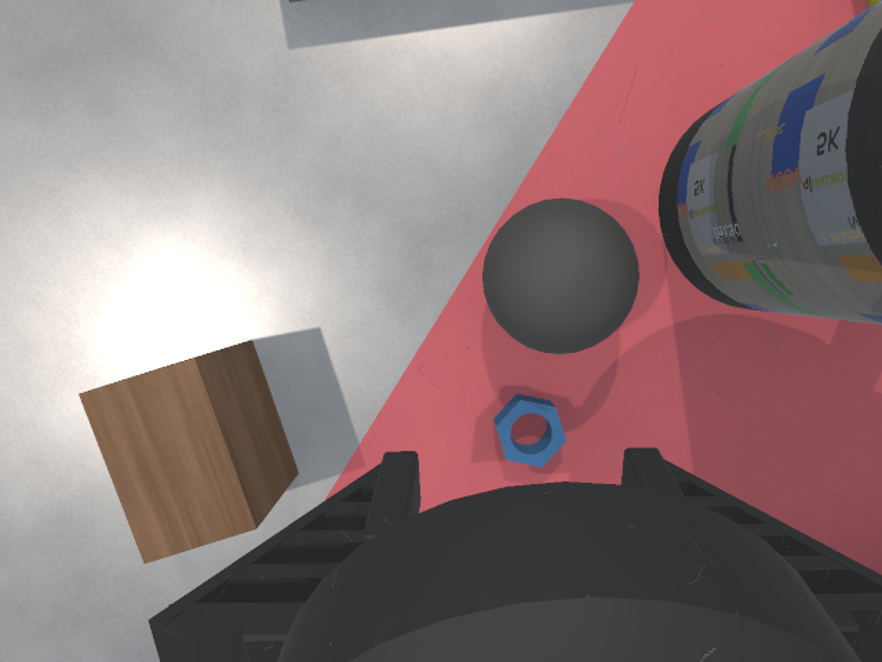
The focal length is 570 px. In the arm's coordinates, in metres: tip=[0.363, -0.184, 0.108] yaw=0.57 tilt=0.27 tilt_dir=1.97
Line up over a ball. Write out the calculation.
Ball: at (560, 276)
Going straight down, the gripper lands at: (502, 425)
Gap right in the image ≈ 0.011 m
Gap up in the image ≈ 0.045 m
Image right, in the arm's axes = (cos(yaw), sin(yaw)) = (cos(0.57), sin(0.57)) = (0.842, 0.540)
Image up, in the arm's axes = (-sin(yaw), cos(yaw)) = (-0.540, 0.842)
Move = gap right × image right + gap up × image up = 0.011 × (0.842, 0.540) + 0.045 × (-0.540, 0.842) = (-0.015, 0.044) m
New position = tip + move = (0.363, -0.184) + (-0.015, 0.044) = (0.348, -0.140) m
Distance to move = √((-0.015)² + 0.044²) = 0.046 m
Lined up before moving (within 0.02 m)? 0.046 ≥ 0.02, so no
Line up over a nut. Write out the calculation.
Nut: at (539, 447)
Going straight down, the gripper lands at: (502, 425)
Gap right in the image ≈ 0.011 m
Gap up in the image ≈ -0.008 m
Image right, in the arm's axes = (cos(yaw), sin(yaw)) = (cos(0.57), sin(0.57)) = (0.842, 0.540)
Image up, in the arm's axes = (-sin(yaw), cos(yaw)) = (-0.540, 0.842)
Move = gap right × image right + gap up × image up = 0.011 × (0.842, 0.540) + (-0.008) × (-0.540, 0.842) = (0.014, -0.001) m
New position = tip + move = (0.363, -0.184) + (0.014, -0.001) = (0.377, -0.185) m
Distance to move = √(0.014² + (-0.001)²) = 0.014 m
Lined up before moving (within 0.02 m)? 0.014 < 0.02, so yes
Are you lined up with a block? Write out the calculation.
Block: at (193, 450)
Going straight down, the gripper lands at: (502, 425)
Gap right in the image ≈ -0.079 m
Gap up in the image ≈ 0.004 m
Image right, in the arm's axes = (cos(yaw), sin(yaw)) = (cos(0.57), sin(0.57)) = (0.842, 0.540)
Image up, in the arm's axes = (-sin(yaw), cos(yaw)) = (-0.540, 0.842)
Move = gap right × image right + gap up × image up = -0.079 × (0.842, 0.540) + 0.004 × (-0.540, 0.842) = (-0.069, -0.039) m
New position = tip + move = (0.363, -0.184) + (-0.069, -0.039) = (0.294, -0.223) m
Distance to move = √((-0.069)² + (-0.039)²) = 0.079 m
Lined up (within 0.02 m)? 0.079 ≥ 0.02, so no
